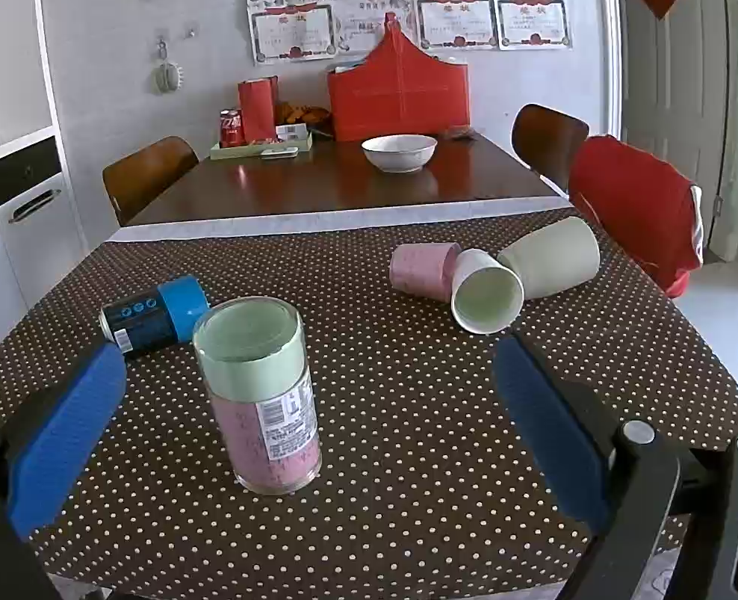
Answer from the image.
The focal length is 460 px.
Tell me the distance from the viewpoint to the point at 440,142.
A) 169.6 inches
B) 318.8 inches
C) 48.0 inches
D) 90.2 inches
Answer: C
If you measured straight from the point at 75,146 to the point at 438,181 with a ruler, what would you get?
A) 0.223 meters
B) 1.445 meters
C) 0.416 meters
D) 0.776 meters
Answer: B
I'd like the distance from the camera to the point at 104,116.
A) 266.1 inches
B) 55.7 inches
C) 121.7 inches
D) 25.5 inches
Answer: B
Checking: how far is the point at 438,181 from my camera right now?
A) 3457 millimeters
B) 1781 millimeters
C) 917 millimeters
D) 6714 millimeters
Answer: C
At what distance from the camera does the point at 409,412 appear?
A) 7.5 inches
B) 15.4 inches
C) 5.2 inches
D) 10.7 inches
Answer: B
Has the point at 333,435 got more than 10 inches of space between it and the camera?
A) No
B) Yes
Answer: B
